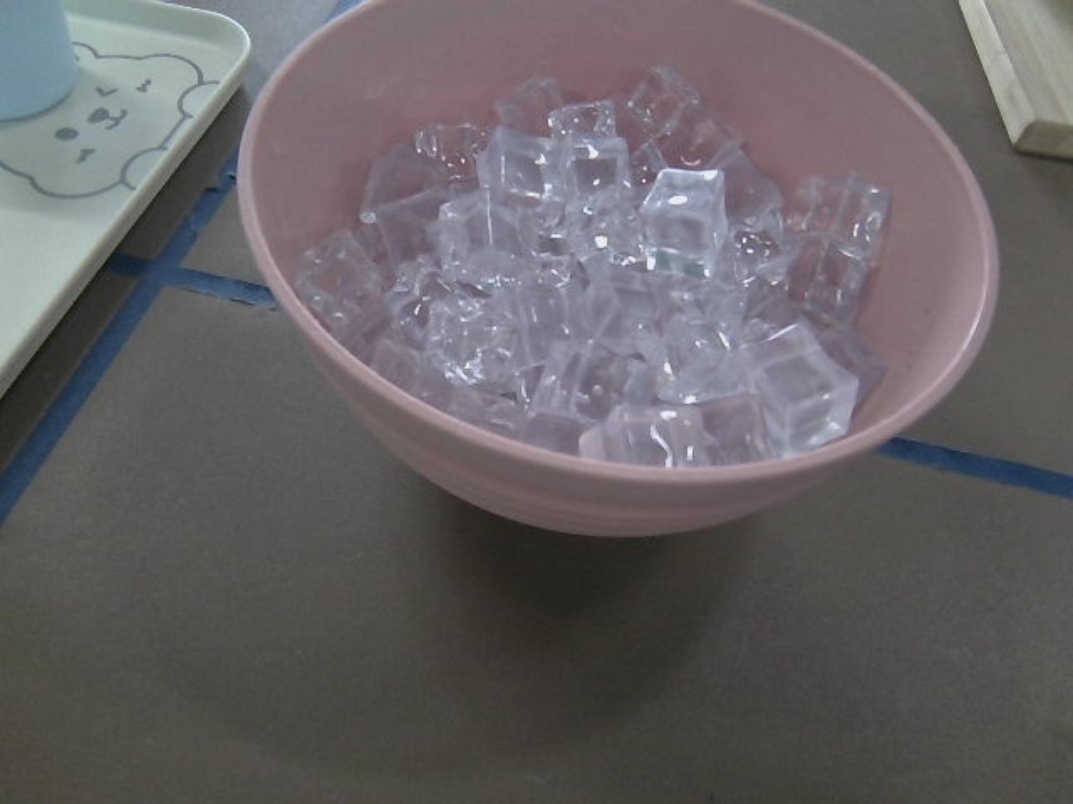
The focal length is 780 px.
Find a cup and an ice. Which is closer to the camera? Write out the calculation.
Cup: at (39, 67), depth ≈ 32.6 cm
Ice: at (683, 216), depth ≈ 23.0 cm
Comparison: 23.0 < 32.6
Closer: ice
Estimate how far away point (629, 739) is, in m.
0.22
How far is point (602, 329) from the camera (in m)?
0.22
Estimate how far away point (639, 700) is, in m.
0.22
